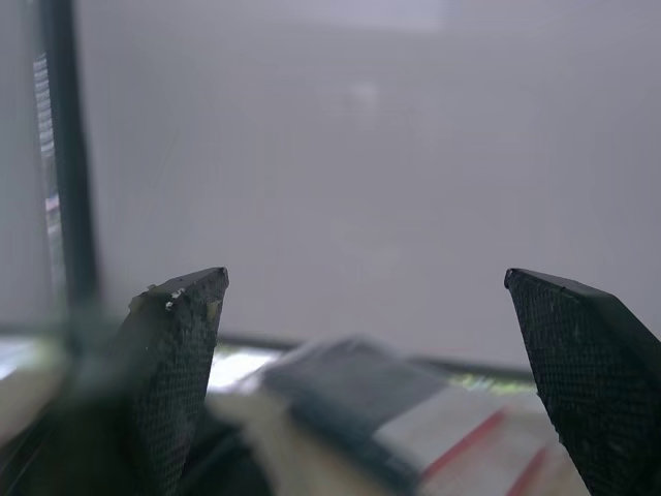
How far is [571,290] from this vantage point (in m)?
0.077

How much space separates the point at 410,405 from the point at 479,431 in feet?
0.267

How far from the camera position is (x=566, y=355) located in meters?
0.077

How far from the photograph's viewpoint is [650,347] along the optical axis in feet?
0.207

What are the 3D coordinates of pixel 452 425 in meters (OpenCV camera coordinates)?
(0.136, 0.195, 0.446)

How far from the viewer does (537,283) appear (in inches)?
3.47

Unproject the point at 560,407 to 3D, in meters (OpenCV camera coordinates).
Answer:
(0.046, 0.032, 0.080)

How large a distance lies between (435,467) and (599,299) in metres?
0.376

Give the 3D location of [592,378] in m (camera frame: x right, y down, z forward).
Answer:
(0.046, 0.023, 0.070)

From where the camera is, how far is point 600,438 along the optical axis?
68 mm

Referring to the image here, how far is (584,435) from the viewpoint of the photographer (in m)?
0.073

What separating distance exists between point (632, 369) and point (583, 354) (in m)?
0.011

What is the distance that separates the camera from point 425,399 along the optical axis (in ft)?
1.621

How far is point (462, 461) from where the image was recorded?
0.395 metres

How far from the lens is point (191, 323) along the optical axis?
3.03 inches

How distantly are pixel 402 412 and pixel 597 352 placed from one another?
17.15 inches
